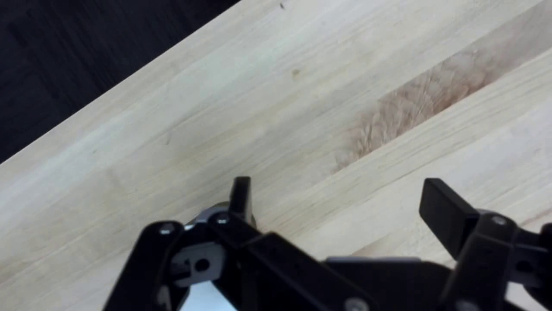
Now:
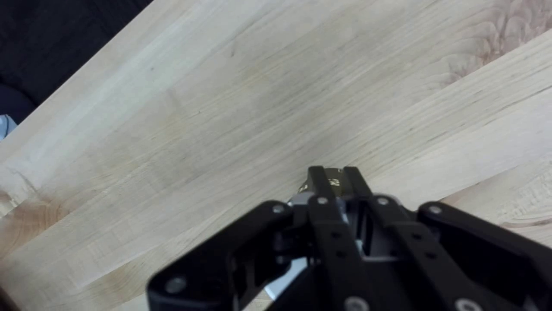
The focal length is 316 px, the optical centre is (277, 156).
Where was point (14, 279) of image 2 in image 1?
out of view
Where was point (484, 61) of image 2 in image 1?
[359, 156]
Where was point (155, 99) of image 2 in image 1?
[95, 177]
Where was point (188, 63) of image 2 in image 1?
[128, 148]
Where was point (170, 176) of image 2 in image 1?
[105, 247]
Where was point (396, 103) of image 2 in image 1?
[299, 185]
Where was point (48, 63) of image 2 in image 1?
out of view
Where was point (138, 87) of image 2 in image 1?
[80, 167]
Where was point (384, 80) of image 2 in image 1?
[290, 167]
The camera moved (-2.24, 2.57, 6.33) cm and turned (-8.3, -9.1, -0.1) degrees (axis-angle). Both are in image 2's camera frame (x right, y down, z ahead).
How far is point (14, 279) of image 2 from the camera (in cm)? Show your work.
Match in image 1: out of view, so can't triangulate
Depth ≈ 42.3 cm
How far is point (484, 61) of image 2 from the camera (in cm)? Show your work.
Match in image 1: (359, 156)
Lens distortion: small
With the camera's turn undone = (359, 156) rotated by (8.3, 9.1, 0.1) degrees = (417, 109)
Shift in x = 417 − 484 = -67 px
Pixels from centre = 417 − 277 = 140 px
Depth = (focal length × move right − pixels from centre × move ahead) ÷ shift = (316 × (-2.24) − 140 × 6.33) ÷ (-67) = (-707.84 − 886.2) ÷ (-67) = -1594.04 ÷ (-67) = 23.8 cm
